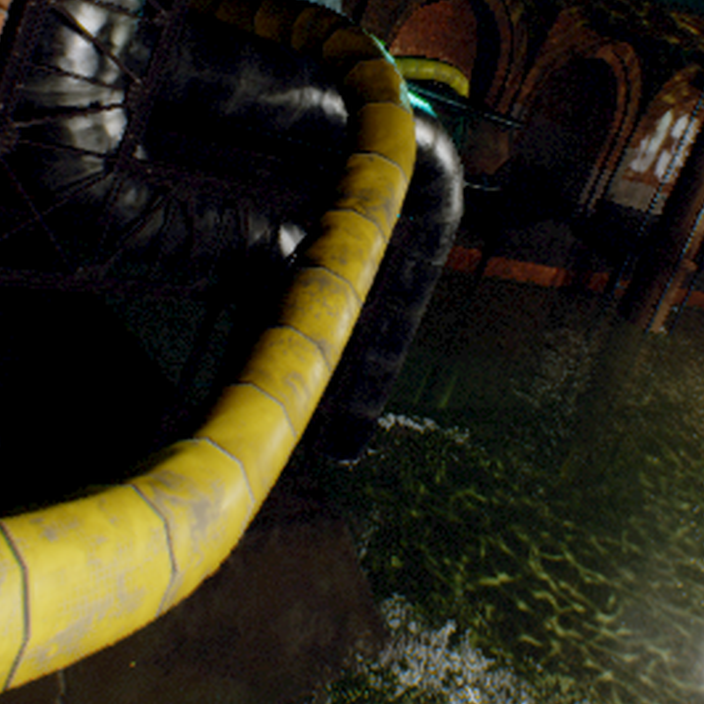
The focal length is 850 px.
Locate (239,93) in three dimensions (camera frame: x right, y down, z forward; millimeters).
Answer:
(-735, -1704, 5347)

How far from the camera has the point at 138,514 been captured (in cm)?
262

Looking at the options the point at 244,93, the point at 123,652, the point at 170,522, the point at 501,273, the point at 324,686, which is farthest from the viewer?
the point at 501,273

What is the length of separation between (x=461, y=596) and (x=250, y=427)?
1229 centimetres

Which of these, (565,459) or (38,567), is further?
(565,459)

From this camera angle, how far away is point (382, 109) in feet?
16.1

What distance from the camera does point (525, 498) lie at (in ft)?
59.9

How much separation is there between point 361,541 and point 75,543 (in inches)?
494

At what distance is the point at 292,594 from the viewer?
3.89 metres

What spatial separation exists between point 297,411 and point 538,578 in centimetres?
1369

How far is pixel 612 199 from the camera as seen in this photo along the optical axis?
2278 centimetres

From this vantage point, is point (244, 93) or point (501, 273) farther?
point (501, 273)

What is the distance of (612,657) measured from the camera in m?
15.0

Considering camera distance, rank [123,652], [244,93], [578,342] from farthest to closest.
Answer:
[578,342] > [244,93] > [123,652]

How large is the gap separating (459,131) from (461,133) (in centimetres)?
5

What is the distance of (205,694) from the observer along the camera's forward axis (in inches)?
134

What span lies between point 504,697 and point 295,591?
988 centimetres

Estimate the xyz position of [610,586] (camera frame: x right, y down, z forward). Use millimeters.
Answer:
(4758, 4062, 16689)

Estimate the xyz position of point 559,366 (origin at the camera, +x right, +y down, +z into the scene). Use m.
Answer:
(5.12, 0.19, 21.16)

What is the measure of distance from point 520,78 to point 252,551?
1623cm

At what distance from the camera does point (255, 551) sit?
3.87 meters

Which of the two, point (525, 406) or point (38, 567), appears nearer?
point (38, 567)

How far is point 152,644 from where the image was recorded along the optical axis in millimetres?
3391
